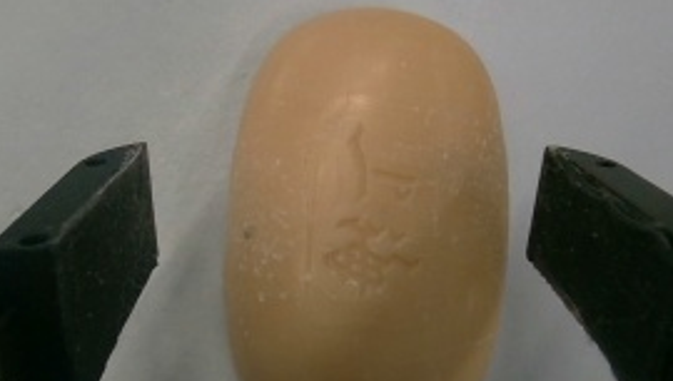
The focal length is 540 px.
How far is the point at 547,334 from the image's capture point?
130 millimetres

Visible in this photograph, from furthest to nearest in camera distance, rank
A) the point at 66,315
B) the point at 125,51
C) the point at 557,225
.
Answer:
the point at 125,51 > the point at 557,225 > the point at 66,315

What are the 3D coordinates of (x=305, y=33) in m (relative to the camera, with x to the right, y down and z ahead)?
(-0.007, -0.035, 0.120)

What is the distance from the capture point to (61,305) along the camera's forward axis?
2.73 inches

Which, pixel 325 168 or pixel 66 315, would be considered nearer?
pixel 66 315

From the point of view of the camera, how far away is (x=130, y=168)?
0.091m

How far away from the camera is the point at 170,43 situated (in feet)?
0.443

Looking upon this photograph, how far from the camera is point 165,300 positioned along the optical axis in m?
0.125

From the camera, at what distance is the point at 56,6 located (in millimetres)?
135

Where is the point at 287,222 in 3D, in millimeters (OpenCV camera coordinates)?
(-10, 6, 105)

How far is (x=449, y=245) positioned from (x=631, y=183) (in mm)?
33

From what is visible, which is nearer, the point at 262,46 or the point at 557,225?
the point at 557,225

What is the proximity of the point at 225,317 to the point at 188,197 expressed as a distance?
1.17 inches

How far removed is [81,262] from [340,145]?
5.1 cm

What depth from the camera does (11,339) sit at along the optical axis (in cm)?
7.0

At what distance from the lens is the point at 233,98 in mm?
134

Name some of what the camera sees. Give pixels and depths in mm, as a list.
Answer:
- soap [367, 222]: 103 mm
